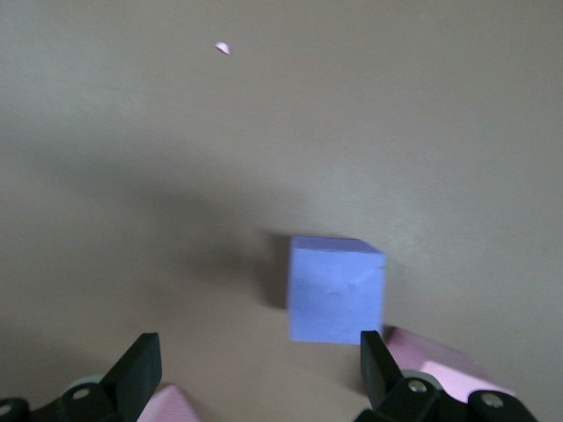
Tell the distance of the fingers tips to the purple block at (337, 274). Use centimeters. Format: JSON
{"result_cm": 7.1}
